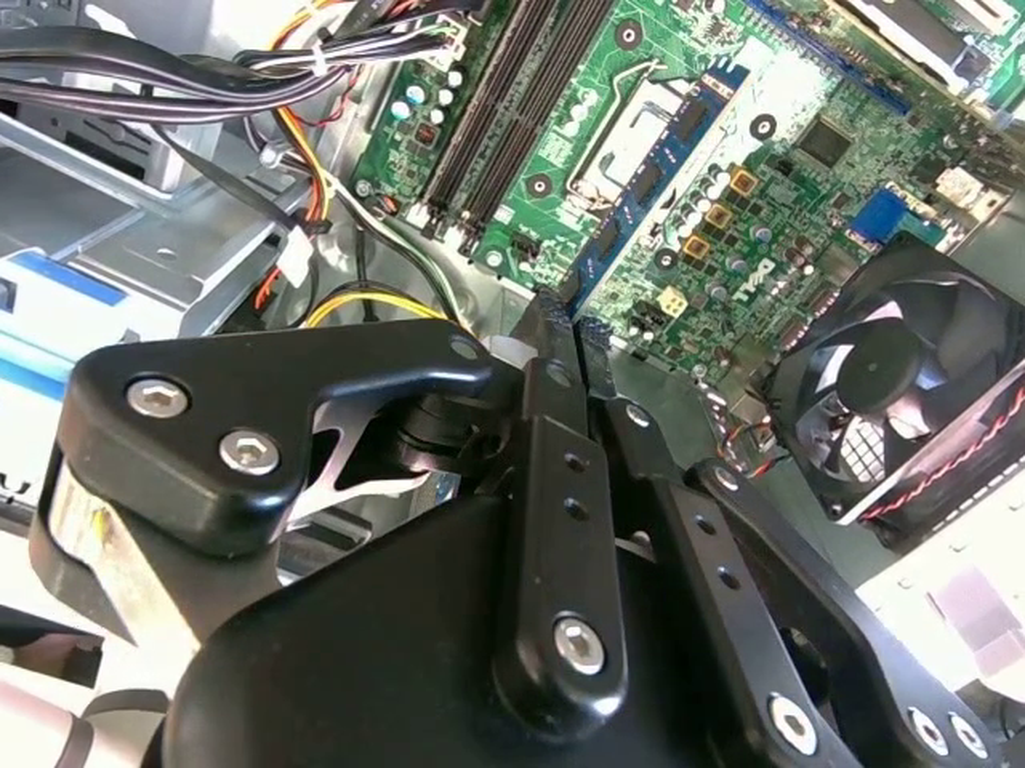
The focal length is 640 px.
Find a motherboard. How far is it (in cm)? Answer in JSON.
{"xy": [553, 183], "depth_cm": 30.4}
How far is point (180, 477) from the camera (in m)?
0.069
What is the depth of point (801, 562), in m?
0.102
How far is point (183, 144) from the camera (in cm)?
24.6
